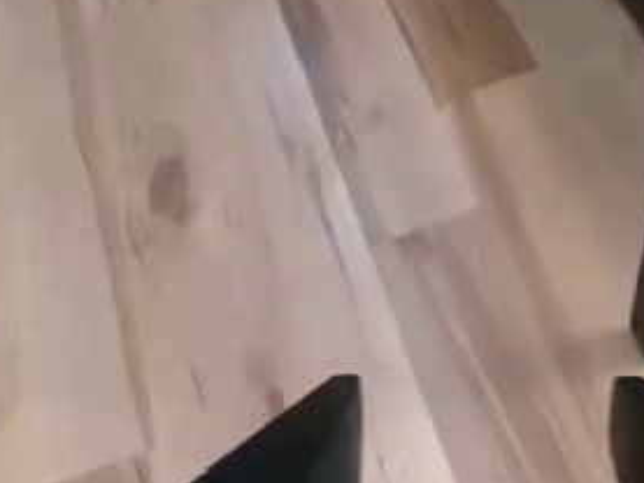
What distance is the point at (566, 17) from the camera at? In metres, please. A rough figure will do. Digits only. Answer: 0.30
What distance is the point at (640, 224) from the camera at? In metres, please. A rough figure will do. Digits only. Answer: 0.25
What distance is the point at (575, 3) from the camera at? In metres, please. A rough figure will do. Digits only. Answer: 0.30
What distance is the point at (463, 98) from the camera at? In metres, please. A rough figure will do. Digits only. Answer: 0.29
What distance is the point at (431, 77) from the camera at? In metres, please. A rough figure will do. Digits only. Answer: 0.30
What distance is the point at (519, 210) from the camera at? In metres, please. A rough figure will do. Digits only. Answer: 0.26
